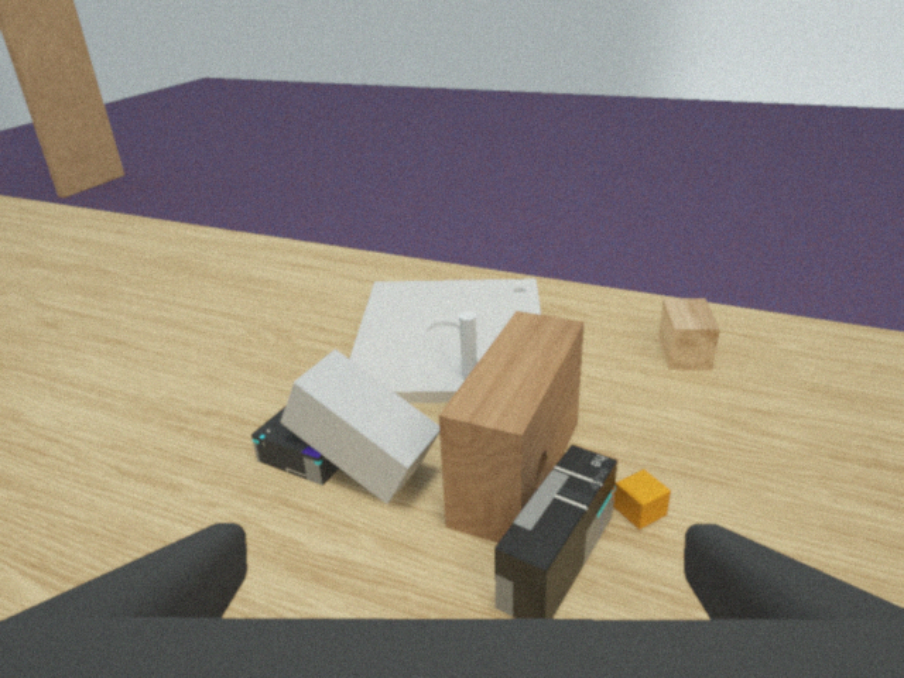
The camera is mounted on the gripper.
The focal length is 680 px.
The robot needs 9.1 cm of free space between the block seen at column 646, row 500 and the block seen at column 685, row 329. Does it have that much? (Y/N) Y
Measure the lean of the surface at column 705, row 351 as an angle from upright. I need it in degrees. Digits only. 0
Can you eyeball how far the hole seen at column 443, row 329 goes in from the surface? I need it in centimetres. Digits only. 0.4
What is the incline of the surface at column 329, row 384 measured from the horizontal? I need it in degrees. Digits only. 27
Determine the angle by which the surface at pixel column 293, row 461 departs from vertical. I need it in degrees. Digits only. 0
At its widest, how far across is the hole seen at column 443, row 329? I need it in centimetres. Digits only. 2.9
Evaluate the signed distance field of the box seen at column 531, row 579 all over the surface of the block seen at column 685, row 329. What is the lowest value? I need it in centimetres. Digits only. 17.0
